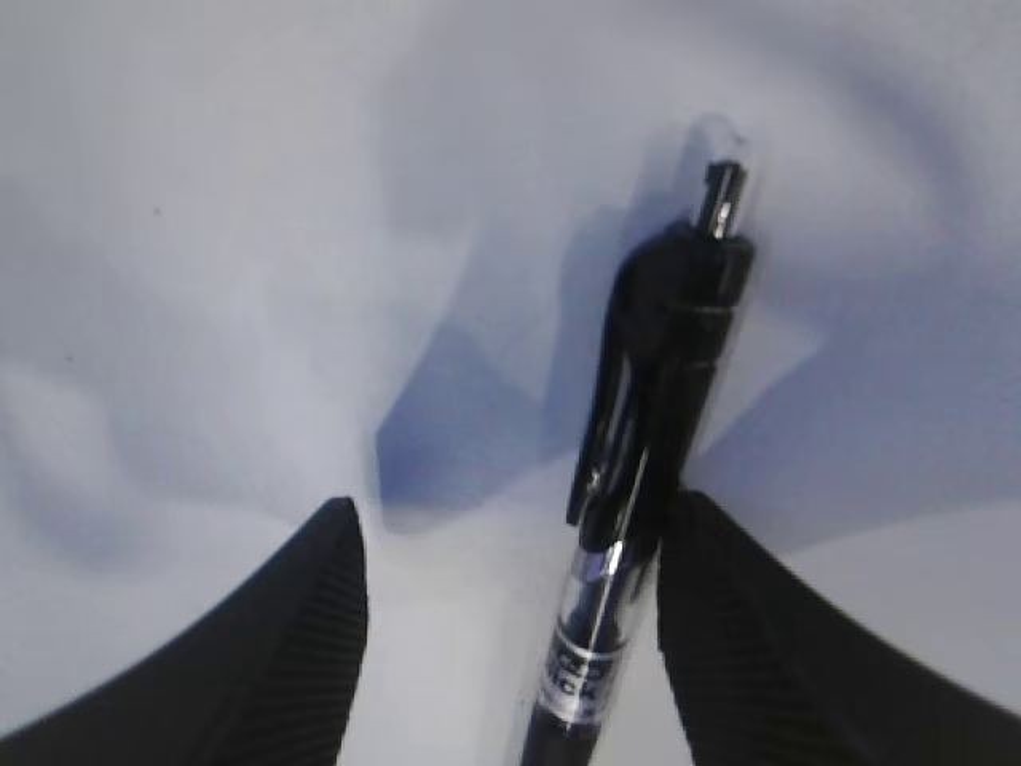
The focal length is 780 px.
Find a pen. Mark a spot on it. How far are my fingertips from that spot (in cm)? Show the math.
Where the fingertips would meet: at (505, 516), depth: about 12.1 cm
Pen: at (654, 430), depth: about 10.7 cm
Ahead = object depth - fingertip depth = 10.7 - 12.1 = -1.4 cm
Right of the fingertips: about 2.0 cm
Down from the fingertips: about -1.5 cm
Straight-line distance = sqrt(ahead^2 + right^2 + down^2) = sqrt((-1.4)^2 + 2.0^2 + (-1.5)^2) = 2.9 cm
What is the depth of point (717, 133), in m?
0.098
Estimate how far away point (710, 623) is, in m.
0.093
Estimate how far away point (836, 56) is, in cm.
9.3
